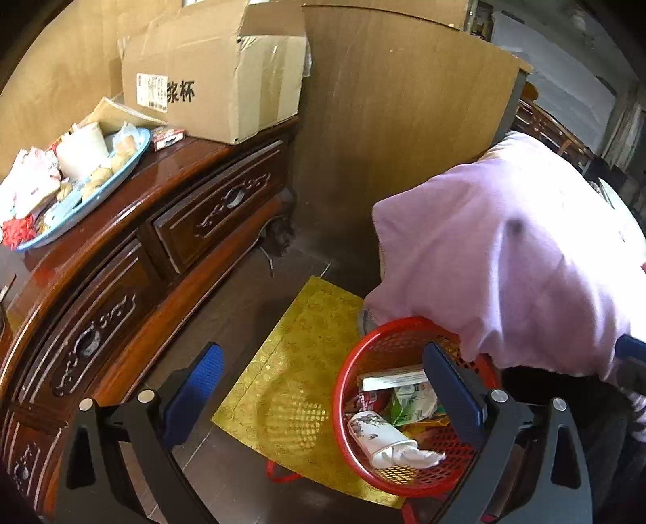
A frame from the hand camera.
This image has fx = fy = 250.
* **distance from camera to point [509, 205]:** 160 millimeters
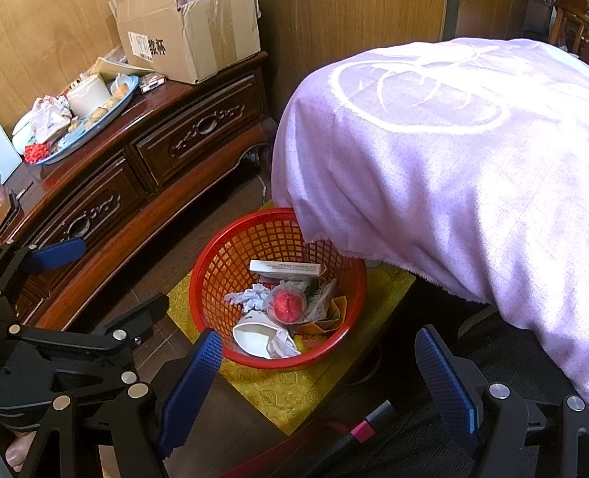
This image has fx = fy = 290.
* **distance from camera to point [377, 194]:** 216 millimeters
